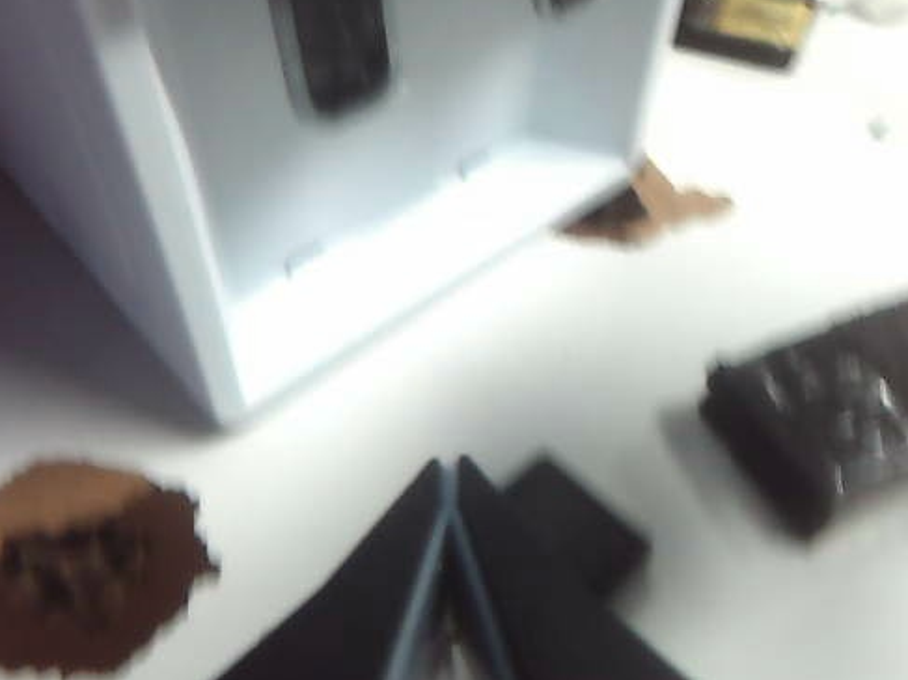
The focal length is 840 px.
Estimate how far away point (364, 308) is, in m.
0.370
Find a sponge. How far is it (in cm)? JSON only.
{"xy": [871, 407], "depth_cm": 30.6}
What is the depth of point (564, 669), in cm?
6.3
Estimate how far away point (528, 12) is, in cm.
37.5
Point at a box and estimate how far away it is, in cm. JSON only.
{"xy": [584, 520], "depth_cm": 29.3}
